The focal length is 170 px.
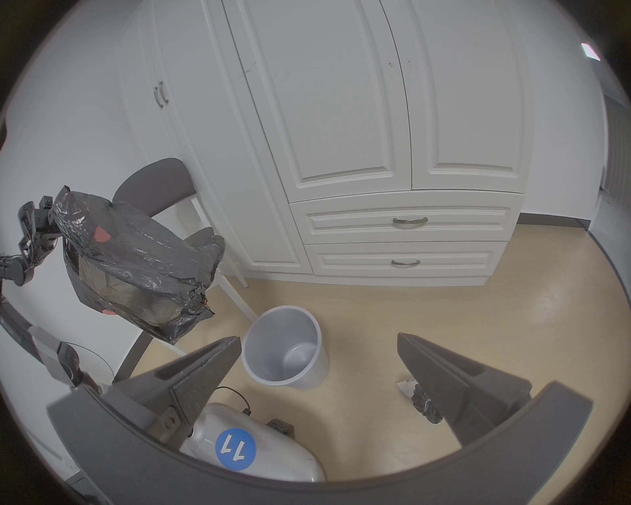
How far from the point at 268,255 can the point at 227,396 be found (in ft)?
2.117

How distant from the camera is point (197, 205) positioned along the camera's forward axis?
65.1 cm

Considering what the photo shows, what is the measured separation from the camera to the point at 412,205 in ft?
1.498

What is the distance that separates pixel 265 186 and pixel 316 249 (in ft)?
1.023

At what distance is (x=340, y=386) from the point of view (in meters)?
0.472

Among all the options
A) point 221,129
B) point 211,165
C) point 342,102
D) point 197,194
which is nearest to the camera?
point 342,102

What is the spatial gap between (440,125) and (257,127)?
1.669 ft

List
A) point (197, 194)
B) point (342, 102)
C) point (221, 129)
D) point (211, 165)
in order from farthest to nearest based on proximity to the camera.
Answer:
point (197, 194)
point (211, 165)
point (221, 129)
point (342, 102)

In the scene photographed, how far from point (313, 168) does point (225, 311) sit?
2.779ft

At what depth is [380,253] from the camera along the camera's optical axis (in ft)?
2.022

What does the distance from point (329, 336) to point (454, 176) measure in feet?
2.261

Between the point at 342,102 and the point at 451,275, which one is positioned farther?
the point at 451,275

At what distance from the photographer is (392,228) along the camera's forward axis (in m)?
0.533

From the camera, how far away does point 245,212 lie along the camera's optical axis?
0.662m

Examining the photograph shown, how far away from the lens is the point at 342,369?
0.517 meters

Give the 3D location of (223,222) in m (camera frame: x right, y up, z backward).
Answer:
(-0.437, 0.145, -0.744)

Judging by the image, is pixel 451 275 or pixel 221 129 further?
pixel 451 275

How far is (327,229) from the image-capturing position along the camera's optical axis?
0.614 metres

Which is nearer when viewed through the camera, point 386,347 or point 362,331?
point 386,347

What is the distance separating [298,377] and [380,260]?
494 millimetres

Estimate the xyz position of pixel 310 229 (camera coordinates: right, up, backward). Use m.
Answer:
(-0.019, 0.089, -0.633)

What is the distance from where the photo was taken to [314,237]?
2.150 feet

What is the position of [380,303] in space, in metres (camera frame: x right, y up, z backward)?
(0.279, -0.215, -0.680)
